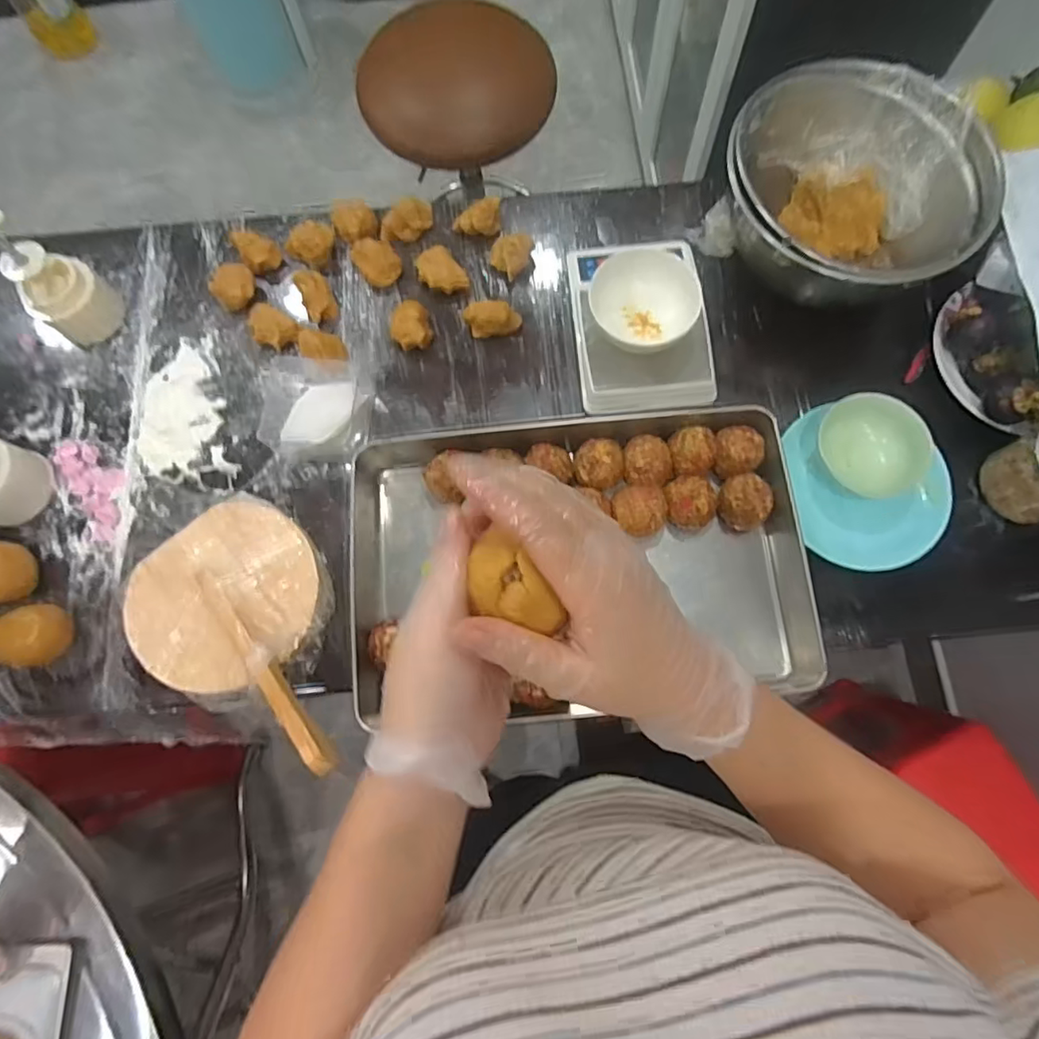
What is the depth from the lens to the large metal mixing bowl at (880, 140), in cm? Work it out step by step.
Edge pixels: (728, 184), (1006, 184)
Physical span parallel to the image plane ≈ 30.2 cm
Span in the image = 1006 − 728 = 278 px
Focal length ≈ 600 px
Depth = focal length × physical span / span in the image = 600 × 30.2 / 278 = 65.2 cm
